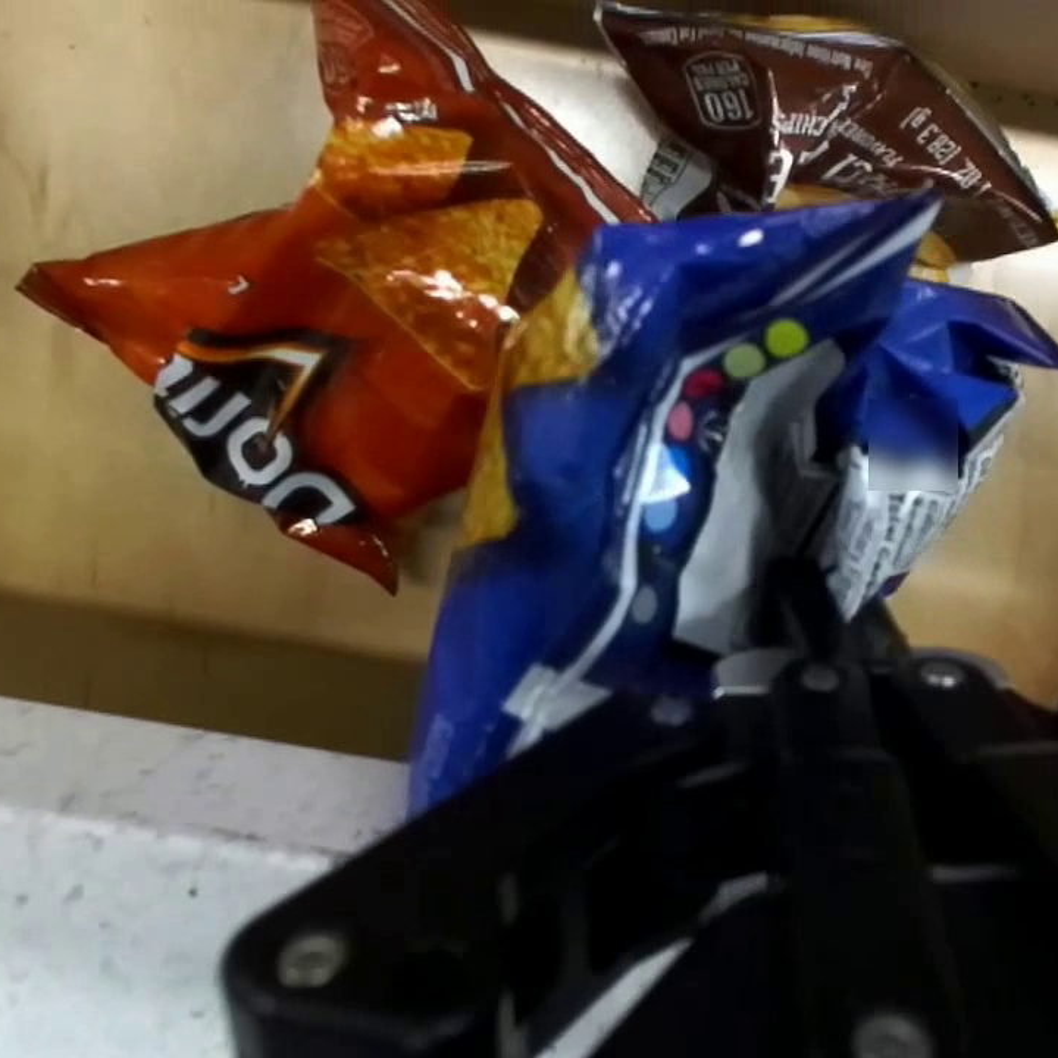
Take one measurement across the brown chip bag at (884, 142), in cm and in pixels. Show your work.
Actual size ≈ 9.8 cm
Edge pixels: (623, 66), (1041, 189)
Size in the image = √((1041 − 623)² + (189 − 66)²) = 436 px
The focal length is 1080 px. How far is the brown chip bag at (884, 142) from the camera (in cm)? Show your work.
Depth = focal length × actual size / size in the image = 1080 × 9.8 / 436 = 24.3 cm
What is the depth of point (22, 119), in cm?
29.3
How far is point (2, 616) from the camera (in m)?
0.319
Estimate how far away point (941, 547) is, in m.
0.310
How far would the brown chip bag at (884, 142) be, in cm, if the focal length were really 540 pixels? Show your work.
Depth = focal length × actual size / size in the image = 540 × 9.8 / 436 = 12.1 cm
